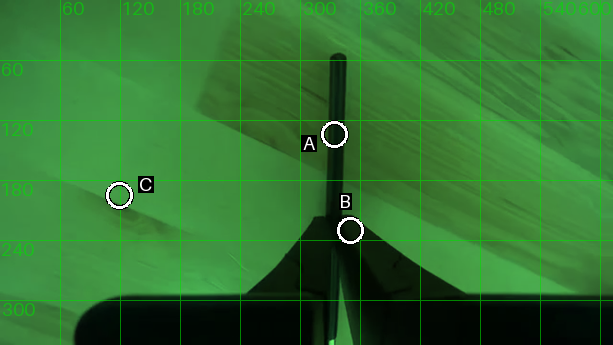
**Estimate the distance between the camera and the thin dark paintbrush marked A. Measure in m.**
Approx. 0.104 m.

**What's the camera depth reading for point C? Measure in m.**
Approx. 0.106 m.

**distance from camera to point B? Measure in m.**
Approx. 0.091 m.

